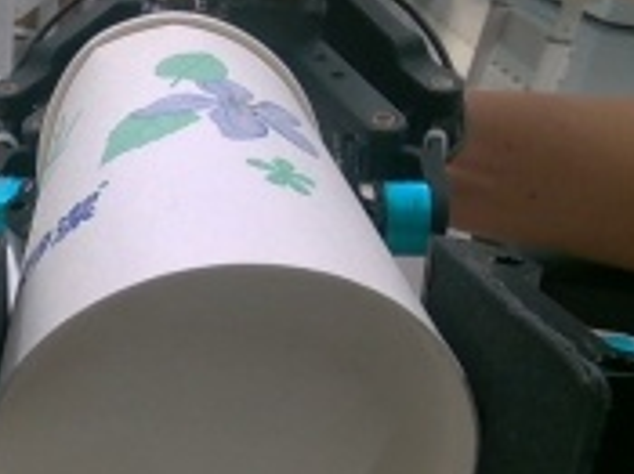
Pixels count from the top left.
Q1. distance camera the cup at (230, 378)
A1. about 7.3 cm

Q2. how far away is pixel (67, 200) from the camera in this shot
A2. about 9.4 cm

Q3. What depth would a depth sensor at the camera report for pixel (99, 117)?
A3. about 11.6 cm

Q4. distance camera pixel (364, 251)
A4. about 8.4 cm

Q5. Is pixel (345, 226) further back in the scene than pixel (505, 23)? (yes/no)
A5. no

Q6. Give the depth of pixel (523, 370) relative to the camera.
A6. about 8.1 cm

